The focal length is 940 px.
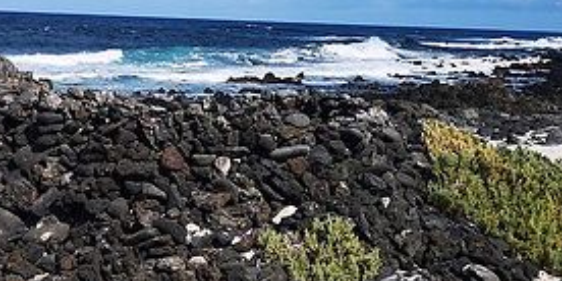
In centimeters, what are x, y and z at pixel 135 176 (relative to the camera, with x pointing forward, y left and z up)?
(1042, 162, -39)

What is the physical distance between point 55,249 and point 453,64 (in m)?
48.7

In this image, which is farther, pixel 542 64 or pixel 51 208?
pixel 542 64

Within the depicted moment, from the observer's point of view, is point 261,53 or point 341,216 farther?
point 261,53

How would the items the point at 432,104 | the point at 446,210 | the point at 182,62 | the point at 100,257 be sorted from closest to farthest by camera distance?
the point at 100,257
the point at 446,210
the point at 432,104
the point at 182,62

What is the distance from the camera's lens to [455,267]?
9.78 m

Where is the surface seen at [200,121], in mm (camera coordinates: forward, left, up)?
(11272, 968, 234)

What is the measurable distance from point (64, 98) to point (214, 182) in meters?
2.53

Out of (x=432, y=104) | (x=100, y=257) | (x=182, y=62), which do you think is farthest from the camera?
(x=182, y=62)

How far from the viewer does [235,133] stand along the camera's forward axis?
441 inches

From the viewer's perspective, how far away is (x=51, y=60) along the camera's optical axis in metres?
49.4

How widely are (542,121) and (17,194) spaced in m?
19.8

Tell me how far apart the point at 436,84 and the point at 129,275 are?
89.3 feet

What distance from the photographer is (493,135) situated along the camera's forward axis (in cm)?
2335

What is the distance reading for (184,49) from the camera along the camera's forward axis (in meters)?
57.4

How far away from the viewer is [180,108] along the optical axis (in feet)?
37.9

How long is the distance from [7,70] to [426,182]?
21.2 ft

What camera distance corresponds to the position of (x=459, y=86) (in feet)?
114

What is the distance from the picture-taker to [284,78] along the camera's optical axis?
135 feet

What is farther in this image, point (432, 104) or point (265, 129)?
point (432, 104)

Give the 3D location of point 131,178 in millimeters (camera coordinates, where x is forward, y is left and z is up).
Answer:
(10438, 1666, -417)

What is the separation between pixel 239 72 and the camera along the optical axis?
45313 millimetres

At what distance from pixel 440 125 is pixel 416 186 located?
2344mm
